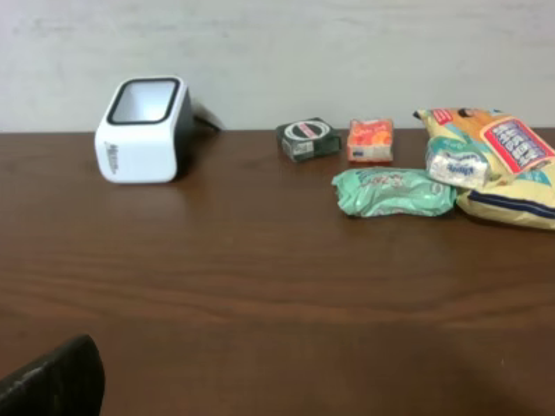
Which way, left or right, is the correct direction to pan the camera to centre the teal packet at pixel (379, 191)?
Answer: right
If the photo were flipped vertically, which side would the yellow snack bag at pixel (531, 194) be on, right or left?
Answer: right
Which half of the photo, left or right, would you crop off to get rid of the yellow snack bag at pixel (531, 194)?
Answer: right
